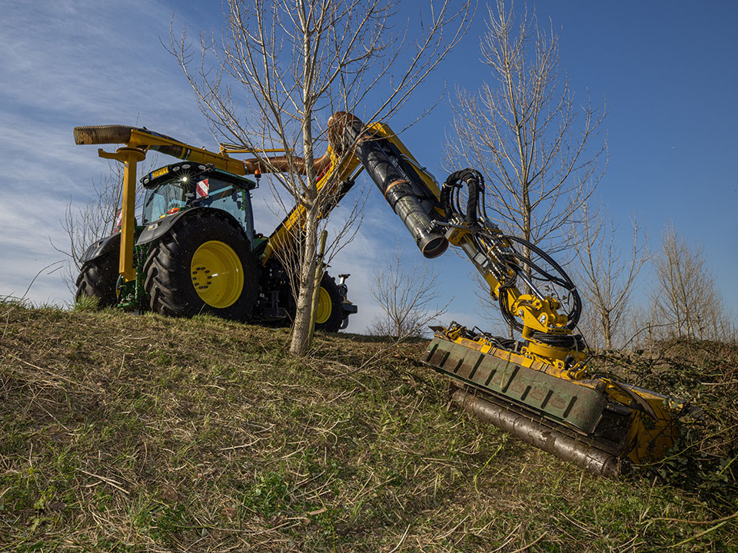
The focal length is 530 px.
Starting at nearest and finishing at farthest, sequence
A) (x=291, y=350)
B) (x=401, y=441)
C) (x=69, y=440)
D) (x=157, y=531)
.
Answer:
(x=157, y=531) < (x=69, y=440) < (x=401, y=441) < (x=291, y=350)

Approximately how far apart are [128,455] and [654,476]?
3.95m

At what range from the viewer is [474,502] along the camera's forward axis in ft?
11.9

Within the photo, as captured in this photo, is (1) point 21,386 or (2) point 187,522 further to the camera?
(1) point 21,386

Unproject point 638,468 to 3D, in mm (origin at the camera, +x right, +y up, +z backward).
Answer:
(2104, -1505, -4190)

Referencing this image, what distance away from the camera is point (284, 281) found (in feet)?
25.3

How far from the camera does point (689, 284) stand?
16486 millimetres

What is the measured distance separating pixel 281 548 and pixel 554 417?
7.83ft

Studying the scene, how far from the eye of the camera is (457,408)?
206 inches

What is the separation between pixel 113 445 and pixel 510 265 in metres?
3.78

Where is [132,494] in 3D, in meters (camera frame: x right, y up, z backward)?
(-1.42, -1.30, -3.13)

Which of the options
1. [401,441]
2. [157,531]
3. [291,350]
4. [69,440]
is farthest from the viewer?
[291,350]

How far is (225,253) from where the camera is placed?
6785 mm

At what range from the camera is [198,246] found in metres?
6.41

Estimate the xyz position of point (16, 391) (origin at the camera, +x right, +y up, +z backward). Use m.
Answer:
(-2.61, -0.85, -3.84)

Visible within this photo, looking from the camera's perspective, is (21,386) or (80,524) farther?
(21,386)

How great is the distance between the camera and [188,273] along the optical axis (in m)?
6.24

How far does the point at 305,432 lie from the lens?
4.01 metres

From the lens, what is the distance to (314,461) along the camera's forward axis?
11.9 ft

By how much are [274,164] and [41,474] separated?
14.6ft

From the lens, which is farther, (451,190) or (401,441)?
(451,190)

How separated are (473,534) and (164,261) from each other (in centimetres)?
449

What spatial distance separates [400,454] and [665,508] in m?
1.93
